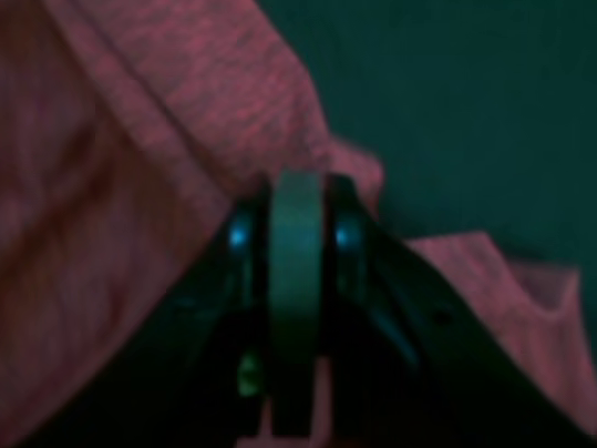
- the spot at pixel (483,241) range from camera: 15.9 centimeters
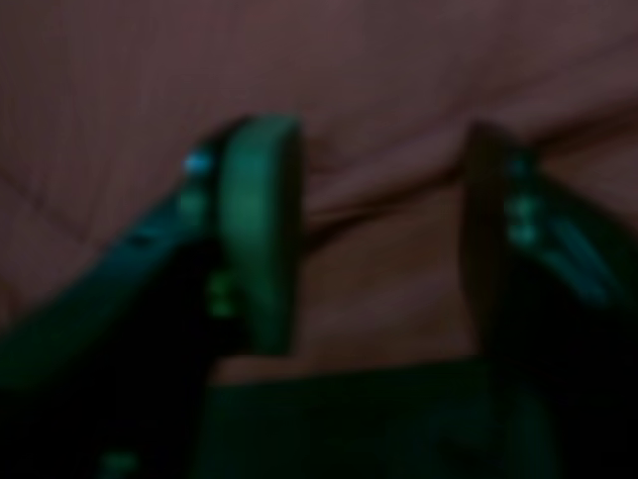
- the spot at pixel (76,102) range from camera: 32.7 centimeters
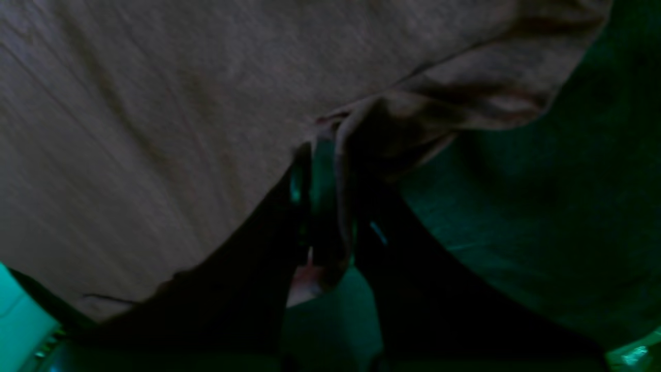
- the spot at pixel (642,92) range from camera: 7.8 centimeters
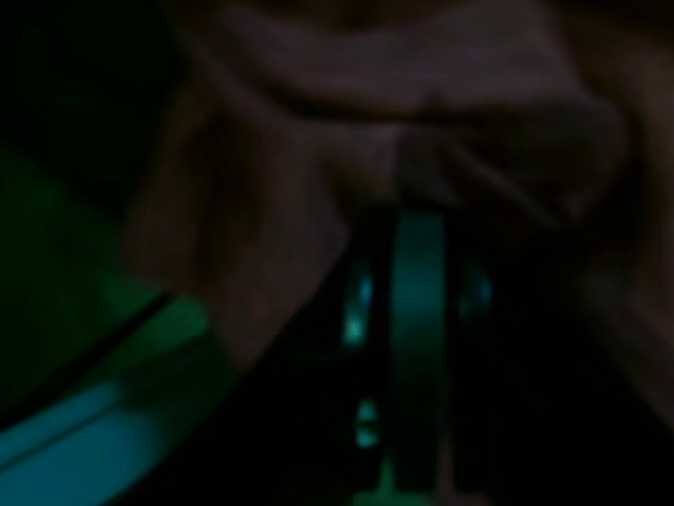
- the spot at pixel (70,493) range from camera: 22.6 centimeters
